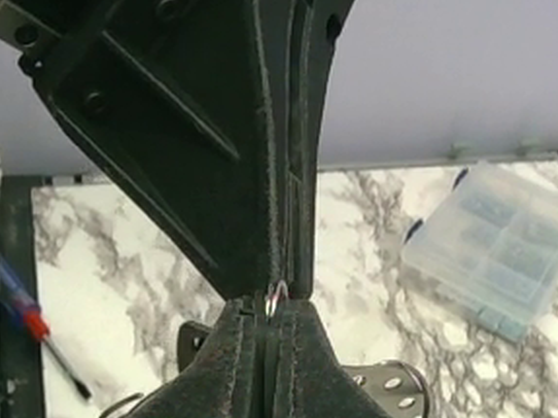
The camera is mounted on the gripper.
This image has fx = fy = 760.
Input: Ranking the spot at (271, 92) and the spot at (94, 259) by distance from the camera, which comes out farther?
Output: spot at (94, 259)
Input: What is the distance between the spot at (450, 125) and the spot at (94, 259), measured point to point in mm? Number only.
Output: 472
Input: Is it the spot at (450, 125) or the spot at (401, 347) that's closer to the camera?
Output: spot at (401, 347)
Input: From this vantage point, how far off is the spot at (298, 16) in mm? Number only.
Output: 190
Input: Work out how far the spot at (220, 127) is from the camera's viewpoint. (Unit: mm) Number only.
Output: 181
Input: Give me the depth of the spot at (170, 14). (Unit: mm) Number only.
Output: 192
